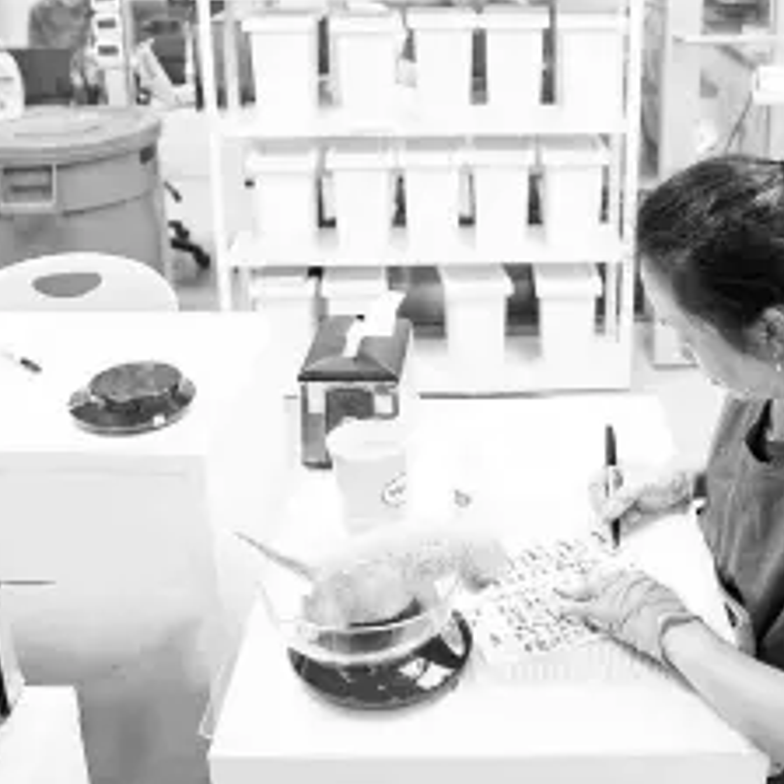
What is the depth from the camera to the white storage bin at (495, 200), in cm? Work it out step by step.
Edges: (500, 140), (500, 247)
Actual span parallel to the image plane ≈ 31.0 cm
Span in pixels = 247 - 140 = 107 px
Focal length ≈ 1150 px
Distance = focal length × actual span / span in pixels = 1150 × 31.0 / 107 = 333.2 cm
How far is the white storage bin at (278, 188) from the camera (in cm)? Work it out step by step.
Edges: (282, 143), (282, 246)
Actual span parallel to the image plane ≈ 29.7 cm
Span in pixels = 246 - 143 = 103 px
Distance = focal length × actual span / span in pixels = 1150 × 29.7 / 103 = 331.6 cm
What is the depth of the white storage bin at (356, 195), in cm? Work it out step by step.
Edges: (358, 145), (367, 248)
Actual span parallel to the image plane ≈ 29.6 cm
Span in pixels = √((367 - 358)² + (248 - 145)²) = 103 px
Distance = focal length × actual span / span in pixels = 1150 × 29.6 / 103 = 330.5 cm
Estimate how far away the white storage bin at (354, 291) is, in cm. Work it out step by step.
Edges: (320, 289), (390, 289)
Actual span parallel to the image plane ≈ 20.5 cm
Span in pixels = 390 - 320 = 70 px
Distance = focal length × actual span / span in pixels = 1150 × 20.5 / 70 = 336.8 cm
